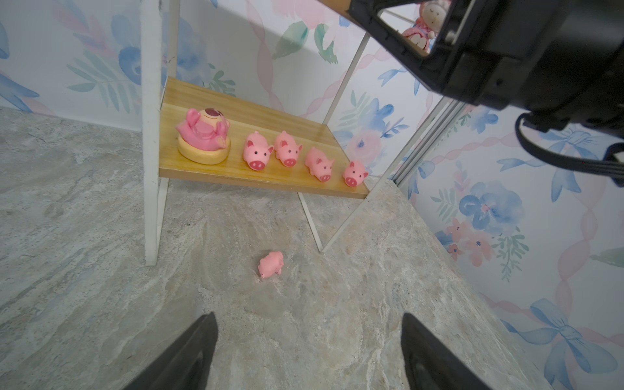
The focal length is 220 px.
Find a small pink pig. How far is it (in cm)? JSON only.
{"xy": [256, 152], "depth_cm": 25.2}
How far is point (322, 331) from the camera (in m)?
0.336
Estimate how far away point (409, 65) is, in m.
0.137
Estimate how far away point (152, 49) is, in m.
0.142
